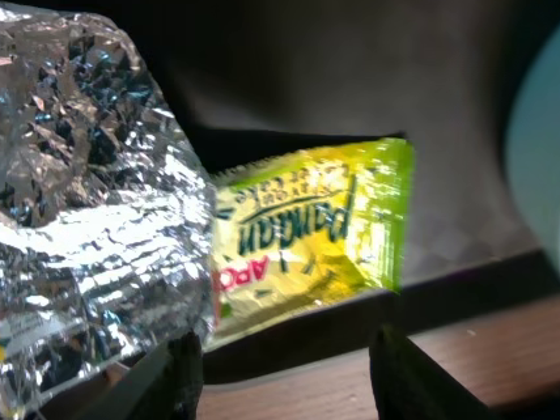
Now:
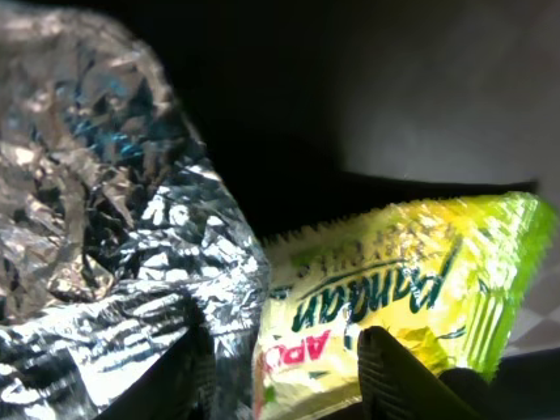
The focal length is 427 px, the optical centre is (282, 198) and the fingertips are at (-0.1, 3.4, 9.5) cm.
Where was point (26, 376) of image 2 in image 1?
[39, 284]
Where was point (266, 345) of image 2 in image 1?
[219, 264]
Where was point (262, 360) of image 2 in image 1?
[217, 278]
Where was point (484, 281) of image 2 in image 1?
[378, 212]
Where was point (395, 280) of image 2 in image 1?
[313, 214]
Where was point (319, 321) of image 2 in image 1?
[259, 246]
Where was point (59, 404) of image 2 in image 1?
[63, 312]
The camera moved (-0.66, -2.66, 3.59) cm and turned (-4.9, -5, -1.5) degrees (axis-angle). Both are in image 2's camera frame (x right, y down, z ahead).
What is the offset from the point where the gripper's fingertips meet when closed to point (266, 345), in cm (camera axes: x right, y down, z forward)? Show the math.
Match in image 1: (219, 264)
Lens distortion: small
Without the rotation = (219, 264) rotated by (4.9, 5, 1.5) degrees = (256, 225)
Disparity in y = 225 - 345 = -120 px
Pixels from centre = 225 - 198 = 27 px
Depth = (focal length · move down - pixels from centre · move ahead) / disparity = (427 · (-2.66) - 27 · 3.59) / (-120) = (-1135.82 - 96.93) / (-120) = -1232.75 / (-120) = 10.3 cm
Right of the camera = (x - centre x) · depth / focal length = (266 - 282) · 10.3 / 427 = -0.4 cm
Down from the camera = (y - centre y) · depth / focal length = (345 - 198) · 10.3 / 427 = 3.5 cm
Offset = (right, down, depth) - fingertips = (-0.4, 3.5, 10.3) - (-0.1, 3.4, 9.5) = (-0.3, 0.1, 0.8) cm
Would closing now pinch that exact spot? maybe
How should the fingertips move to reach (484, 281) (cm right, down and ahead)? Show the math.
Match in image 1: (378, 212)
Lens distortion: small
Without the rotation = (378, 212) rotated by (4.9, 5, 1.5) degrees = (418, 178)
Disparity in y = 178 - 281 = -103 px
Pixels from centre = 178 - 198 = -20 px
Depth = (focal length · move down - pixels from centre · move ahead) / disparity = (427 · (-2.66) - (-20) · 3.59) / (-103) = (-1135.82 - (-71.8)) / (-103) = -1064.02 / (-103) = 10.3 cm
Right of the camera = (x - centre x) · depth / focal length = (484 - 282) · 10.3 / 427 = 4.9 cm
Down from the camera = (y - centre y) · depth / focal length = (281 - 198) · 10.3 / 427 = 2.0 cm
Offset = (right, down, depth) - fingertips = (4.9, 2.0, 10.3) - (-0.1, 3.4, 9.5) = (5.0, -1.4, 0.8) cm
Would closing now pinch that exact spot? no
